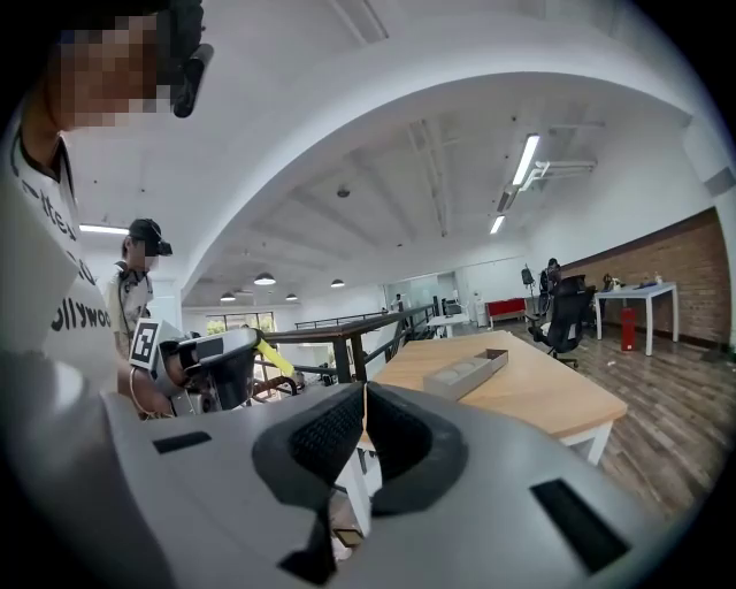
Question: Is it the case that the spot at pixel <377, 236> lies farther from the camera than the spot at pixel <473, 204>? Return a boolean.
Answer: True

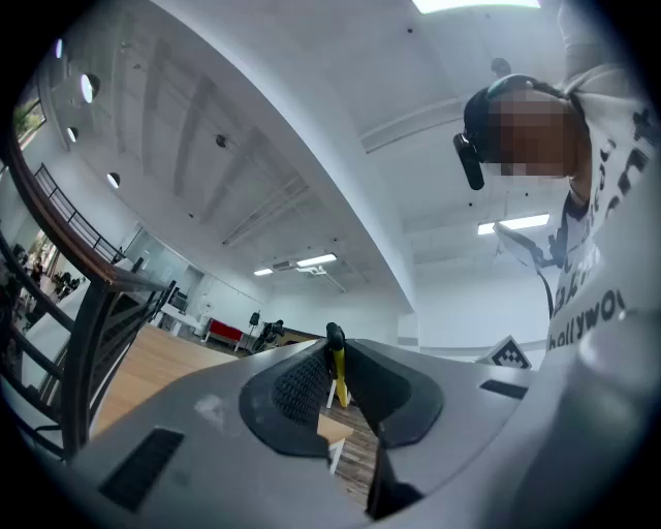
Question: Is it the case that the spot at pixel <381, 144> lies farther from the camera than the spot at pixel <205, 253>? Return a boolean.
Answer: False

